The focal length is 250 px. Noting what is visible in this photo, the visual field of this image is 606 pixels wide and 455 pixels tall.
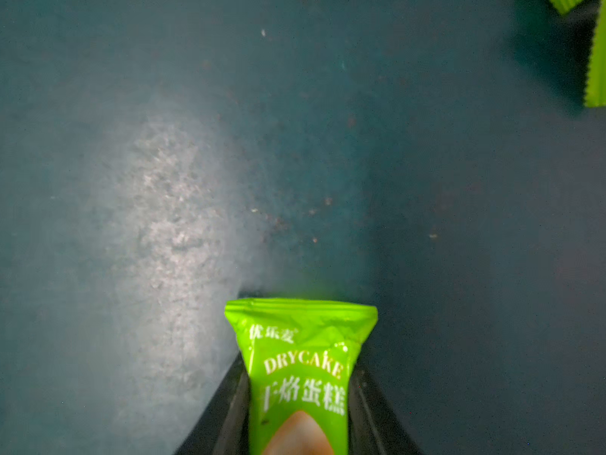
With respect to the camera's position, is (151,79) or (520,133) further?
(520,133)

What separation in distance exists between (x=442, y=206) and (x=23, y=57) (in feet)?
0.60

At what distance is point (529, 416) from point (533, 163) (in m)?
0.10

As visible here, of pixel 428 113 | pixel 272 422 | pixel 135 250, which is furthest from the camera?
pixel 428 113

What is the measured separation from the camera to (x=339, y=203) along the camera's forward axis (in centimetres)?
11.1

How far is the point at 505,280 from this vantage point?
0.396 feet

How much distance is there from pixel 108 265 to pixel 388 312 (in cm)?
11.5

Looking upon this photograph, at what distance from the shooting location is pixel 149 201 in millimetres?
99

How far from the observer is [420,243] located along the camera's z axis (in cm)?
11.5

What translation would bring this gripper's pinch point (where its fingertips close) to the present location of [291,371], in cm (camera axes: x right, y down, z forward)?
(0.1, -0.8, -1.7)

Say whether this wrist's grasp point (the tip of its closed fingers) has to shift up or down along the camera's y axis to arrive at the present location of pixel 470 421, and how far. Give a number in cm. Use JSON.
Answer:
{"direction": "down", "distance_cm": 2.9}

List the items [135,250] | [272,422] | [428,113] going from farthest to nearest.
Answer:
1. [428,113]
2. [135,250]
3. [272,422]

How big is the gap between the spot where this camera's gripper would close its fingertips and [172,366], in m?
0.05

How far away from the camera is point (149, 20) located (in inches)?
3.98

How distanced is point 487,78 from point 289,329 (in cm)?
13.6

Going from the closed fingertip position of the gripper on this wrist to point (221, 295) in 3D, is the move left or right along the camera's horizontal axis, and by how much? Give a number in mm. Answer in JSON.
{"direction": "left", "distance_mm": 28}

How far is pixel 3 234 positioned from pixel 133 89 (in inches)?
2.83

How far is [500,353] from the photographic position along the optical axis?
11.9 centimetres

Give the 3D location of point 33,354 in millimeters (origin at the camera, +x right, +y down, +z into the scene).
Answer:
(-102, 45, 91)

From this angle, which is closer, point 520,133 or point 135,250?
point 135,250

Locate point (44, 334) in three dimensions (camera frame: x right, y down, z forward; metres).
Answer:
(-0.098, 0.038, 0.091)

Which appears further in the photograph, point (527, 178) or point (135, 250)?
point (527, 178)

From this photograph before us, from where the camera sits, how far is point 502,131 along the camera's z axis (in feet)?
0.40

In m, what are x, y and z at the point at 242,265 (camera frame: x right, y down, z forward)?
(-0.025, 0.015, 0.104)

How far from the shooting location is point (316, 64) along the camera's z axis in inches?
4.37

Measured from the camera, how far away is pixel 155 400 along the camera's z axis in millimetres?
97

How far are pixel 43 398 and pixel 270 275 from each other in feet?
0.31
